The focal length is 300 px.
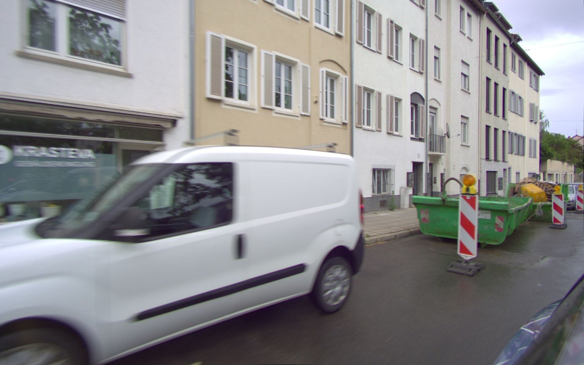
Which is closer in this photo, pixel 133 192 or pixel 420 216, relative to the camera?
pixel 133 192

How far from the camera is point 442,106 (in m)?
17.0

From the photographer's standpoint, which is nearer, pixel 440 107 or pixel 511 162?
pixel 440 107

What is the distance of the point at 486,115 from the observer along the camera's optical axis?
2056cm

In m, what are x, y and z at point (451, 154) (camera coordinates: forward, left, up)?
(17.47, -9.44, 1.37)

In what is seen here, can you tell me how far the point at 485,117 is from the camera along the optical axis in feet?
67.4

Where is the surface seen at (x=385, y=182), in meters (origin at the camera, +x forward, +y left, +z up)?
(13.74, -4.45, -0.17)

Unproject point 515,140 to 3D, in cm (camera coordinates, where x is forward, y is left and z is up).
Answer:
(2548, -1920, 316)

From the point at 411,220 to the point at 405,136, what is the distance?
5357 millimetres

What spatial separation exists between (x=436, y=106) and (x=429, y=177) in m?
3.98

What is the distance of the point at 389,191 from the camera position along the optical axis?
13904mm

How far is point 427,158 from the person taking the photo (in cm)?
1580

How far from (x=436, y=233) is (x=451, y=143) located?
464 inches

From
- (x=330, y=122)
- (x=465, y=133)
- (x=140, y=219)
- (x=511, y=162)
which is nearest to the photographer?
(x=140, y=219)

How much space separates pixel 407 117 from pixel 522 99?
69.5 ft

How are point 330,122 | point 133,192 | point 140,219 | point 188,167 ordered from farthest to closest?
point 330,122 > point 140,219 > point 188,167 > point 133,192

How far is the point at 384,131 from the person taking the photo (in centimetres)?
1339

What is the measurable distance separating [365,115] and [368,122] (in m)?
0.52

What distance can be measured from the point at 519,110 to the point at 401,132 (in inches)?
761

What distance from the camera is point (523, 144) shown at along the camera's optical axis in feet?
88.5

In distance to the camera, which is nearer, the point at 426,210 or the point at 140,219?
the point at 140,219

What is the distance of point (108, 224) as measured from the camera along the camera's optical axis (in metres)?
3.44

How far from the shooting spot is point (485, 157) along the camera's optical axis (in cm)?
2045
